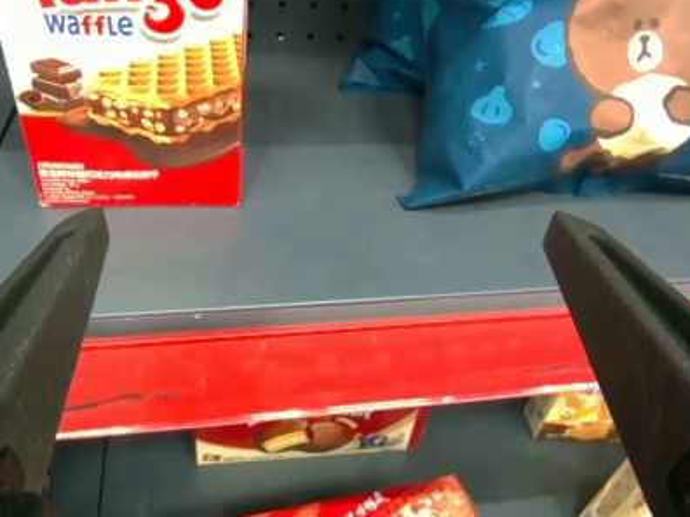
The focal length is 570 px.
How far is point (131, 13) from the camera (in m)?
0.220
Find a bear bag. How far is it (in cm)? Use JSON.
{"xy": [572, 63], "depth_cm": 25.7}
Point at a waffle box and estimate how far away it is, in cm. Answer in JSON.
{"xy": [128, 63], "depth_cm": 23.1}
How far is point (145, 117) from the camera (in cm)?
24.6
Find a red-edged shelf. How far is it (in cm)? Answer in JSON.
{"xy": [345, 359], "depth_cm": 23.3}
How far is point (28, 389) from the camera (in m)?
0.082
